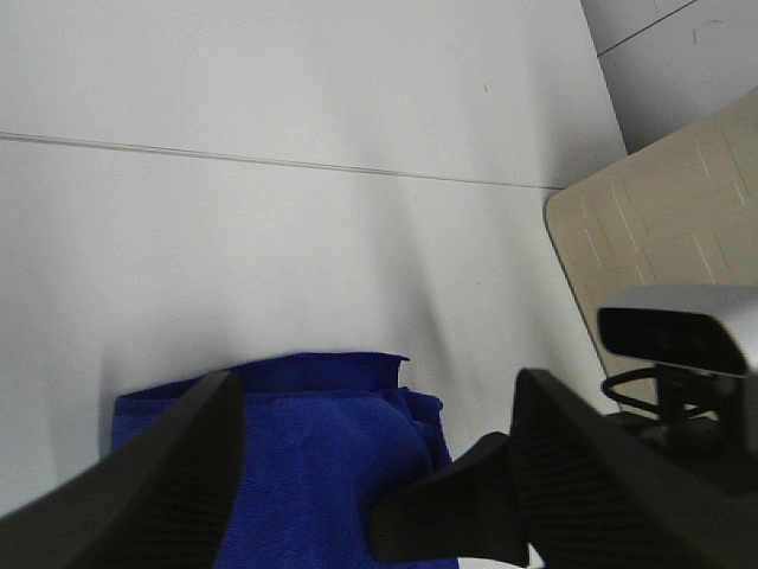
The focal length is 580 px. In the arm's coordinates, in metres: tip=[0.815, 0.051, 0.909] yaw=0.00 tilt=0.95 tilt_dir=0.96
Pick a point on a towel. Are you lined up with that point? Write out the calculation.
Towel: at (309, 464)
Going straight down, the gripper lands at: (96, 447)
Gap right in the image ≈ 0.072 m
Gap up in the image ≈ -0.006 m
Image right, in the arm's axes = (cos(yaw), sin(yaw)) = (cos(0.00), sin(0.00)) = (1.000, 0.000)
Image up, in the arm's axes = (-sin(yaw), cos(yaw)) = (0.000, 1.000)
Move = gap right × image right + gap up × image up = 0.072 × (1.000, 0.000) + (-0.006) × (0.000, 1.000) = (0.072, -0.006) m
Goal = tip + move = (0.815, 0.051) + (0.072, -0.006) = (0.887, 0.045) m
Distance to move = √(0.072² + (-0.006)²) = 0.072 m
Lined up (within 0.02 m)? 0.072 ≥ 0.02, so no
